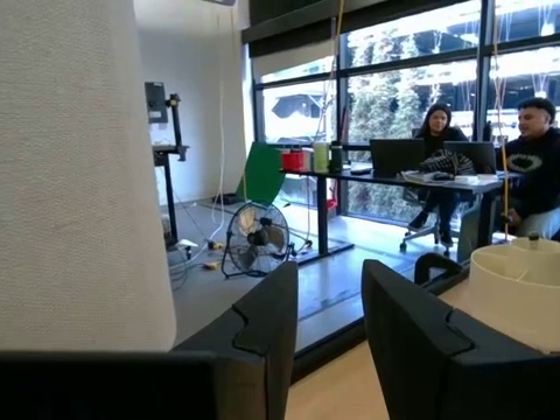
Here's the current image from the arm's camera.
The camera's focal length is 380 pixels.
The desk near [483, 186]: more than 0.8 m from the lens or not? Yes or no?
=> Yes
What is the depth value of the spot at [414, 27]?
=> Approx. 3.44 m
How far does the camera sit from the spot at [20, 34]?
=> Approx. 0.10 m
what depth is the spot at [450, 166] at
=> Approx. 2.20 m
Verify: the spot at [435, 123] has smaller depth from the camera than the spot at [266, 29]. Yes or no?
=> Yes
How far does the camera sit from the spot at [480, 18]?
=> Approx. 3.07 m
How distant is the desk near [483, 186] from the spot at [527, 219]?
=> Approx. 0.56 m
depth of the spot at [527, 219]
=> Approx. 2.20 m
